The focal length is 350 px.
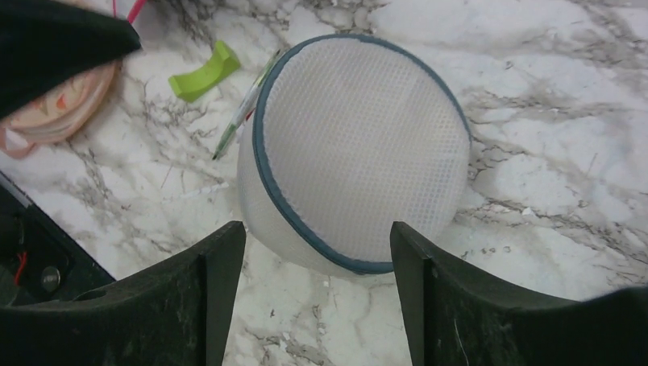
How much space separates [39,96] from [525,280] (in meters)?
0.344

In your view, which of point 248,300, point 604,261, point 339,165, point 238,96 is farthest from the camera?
point 238,96

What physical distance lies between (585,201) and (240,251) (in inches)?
11.45

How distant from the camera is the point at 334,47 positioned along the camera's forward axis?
233 millimetres

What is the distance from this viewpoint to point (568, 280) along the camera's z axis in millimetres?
283

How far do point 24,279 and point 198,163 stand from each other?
0.283 meters

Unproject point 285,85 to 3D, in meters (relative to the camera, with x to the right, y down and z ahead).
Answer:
(-0.024, -0.060, 0.217)

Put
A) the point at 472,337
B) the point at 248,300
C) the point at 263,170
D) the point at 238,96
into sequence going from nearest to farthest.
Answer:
the point at 472,337, the point at 263,170, the point at 248,300, the point at 238,96

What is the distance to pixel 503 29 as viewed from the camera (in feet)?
1.036

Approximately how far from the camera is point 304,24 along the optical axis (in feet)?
1.223

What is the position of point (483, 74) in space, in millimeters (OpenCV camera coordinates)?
(147, -100, 317)

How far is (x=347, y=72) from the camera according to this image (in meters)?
0.236

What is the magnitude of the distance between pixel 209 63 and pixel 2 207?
0.345 meters

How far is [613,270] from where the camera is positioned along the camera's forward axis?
0.275 meters

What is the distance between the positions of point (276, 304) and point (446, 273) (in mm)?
294

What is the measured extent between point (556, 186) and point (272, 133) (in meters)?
0.246

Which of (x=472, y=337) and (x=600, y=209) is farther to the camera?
(x=600, y=209)

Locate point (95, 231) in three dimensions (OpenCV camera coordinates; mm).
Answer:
(-278, 59, 427)

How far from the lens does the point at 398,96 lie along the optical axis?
0.811ft

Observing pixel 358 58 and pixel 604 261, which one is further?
pixel 604 261

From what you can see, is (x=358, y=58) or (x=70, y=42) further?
(x=358, y=58)

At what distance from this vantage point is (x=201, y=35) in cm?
40.9

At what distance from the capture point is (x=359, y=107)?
238 mm
